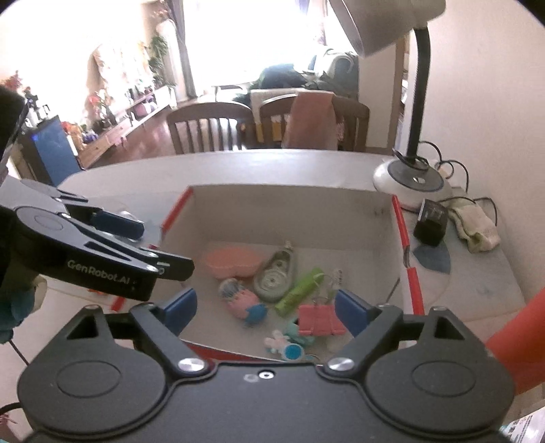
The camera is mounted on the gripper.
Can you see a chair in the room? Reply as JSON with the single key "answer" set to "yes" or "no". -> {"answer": "yes"}
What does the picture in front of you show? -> An open box with a few small colourful items in it sits on a pale table, with a black gripper in the foreground and wooden chairs behind.
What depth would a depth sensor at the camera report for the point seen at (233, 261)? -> 32.8 cm.
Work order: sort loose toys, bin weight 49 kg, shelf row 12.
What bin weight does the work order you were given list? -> The bin weight listed is 49 kg.
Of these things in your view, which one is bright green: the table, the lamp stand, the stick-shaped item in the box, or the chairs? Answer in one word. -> Stick
